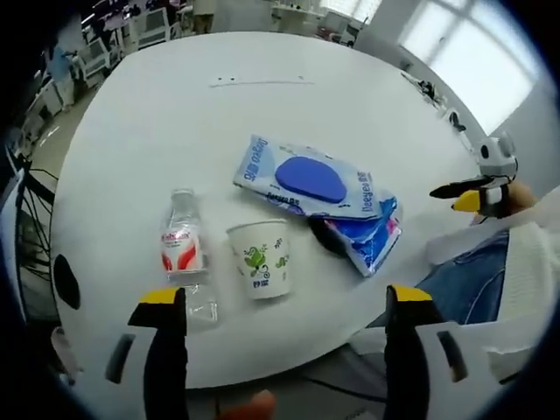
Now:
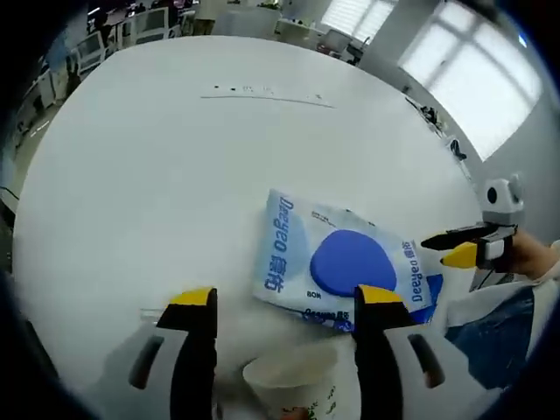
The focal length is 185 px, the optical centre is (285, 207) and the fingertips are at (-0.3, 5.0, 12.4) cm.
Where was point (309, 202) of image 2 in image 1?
[279, 141]
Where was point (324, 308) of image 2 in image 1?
[280, 194]
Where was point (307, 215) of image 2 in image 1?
[276, 148]
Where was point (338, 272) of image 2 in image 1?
[295, 178]
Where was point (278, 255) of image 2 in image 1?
[253, 164]
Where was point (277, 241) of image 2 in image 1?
[254, 157]
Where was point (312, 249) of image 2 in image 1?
[277, 164]
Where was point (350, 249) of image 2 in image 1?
[307, 168]
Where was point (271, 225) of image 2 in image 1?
[251, 149]
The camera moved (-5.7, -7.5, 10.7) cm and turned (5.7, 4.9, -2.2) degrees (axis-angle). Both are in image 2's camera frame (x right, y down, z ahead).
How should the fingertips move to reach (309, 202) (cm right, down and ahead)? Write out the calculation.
Match in image 1: (279, 141)
Lens distortion: small
With the camera's turn undone = (279, 141) rotated by (-5.7, -4.9, 2.2) degrees = (266, 160)
Shift in x = 266 - 309 = -43 px
Pixels from centre = 266 - 285 = -19 px
Depth = (focal length * move right - pixels from centre * move ahead) / shift = (185 * (-5.7) - (-19) * 10.7) / (-43) = (-1054.5 - (-203.3)) / (-43) = -851.2 / (-43) = 19.8 cm
Right of the camera = (x - centre x) * depth / focal length = (309 - 285) * 19.8 / 185 = 2.6 cm
Down from the camera = (y - centre y) * depth / focal length = (202 - 207) * 19.8 / 185 = -0.5 cm
From the fingertips = (right, down, depth) - fingertips = (2.6, -0.5, 19.8) - (-0.3, 5.0, 12.4) = (2.9, -5.5, 7.4) cm
Between the fingers? no
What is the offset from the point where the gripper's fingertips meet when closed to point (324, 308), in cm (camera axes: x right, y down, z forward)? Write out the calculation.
Match in image 1: (280, 194)
Lens distortion: too large to triangulate
Depth by eye ~ 13.2 cm
Right of the camera ~ 3.1 cm
Down from the camera ~ 8.2 cm
From the fingertips = (right, down, depth) - fingertips = (3.1, 8.2, 13.2) - (-0.3, 5.0, 12.4) = (3.4, 3.2, 0.8) cm
Between the fingers? no
